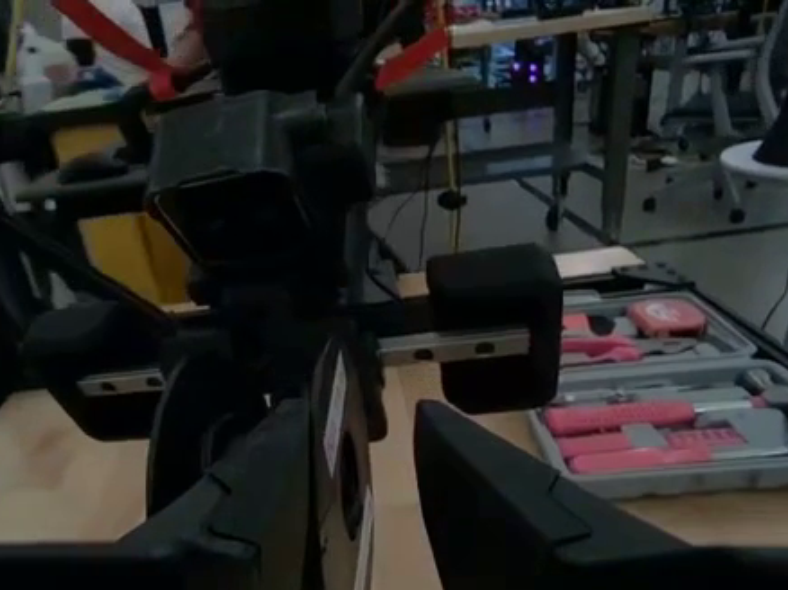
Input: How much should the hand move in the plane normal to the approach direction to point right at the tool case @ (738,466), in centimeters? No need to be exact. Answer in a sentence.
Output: The alignment correction needed for the tool case @ (738,466) in gripper coordinates is 26 centimeters to the right and 16 centimeters down.
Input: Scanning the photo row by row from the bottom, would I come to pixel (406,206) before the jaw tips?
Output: No.
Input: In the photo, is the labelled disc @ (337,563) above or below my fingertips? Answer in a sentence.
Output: The labelled disc @ (337,563) appears below the fingertips in the photo.
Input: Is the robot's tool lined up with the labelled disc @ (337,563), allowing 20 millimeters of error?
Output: no
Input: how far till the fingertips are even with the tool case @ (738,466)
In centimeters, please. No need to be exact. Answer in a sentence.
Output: The tool case @ (738,466) lies ahead of the gripper tips, along the gripper axis, by 22 centimeters.
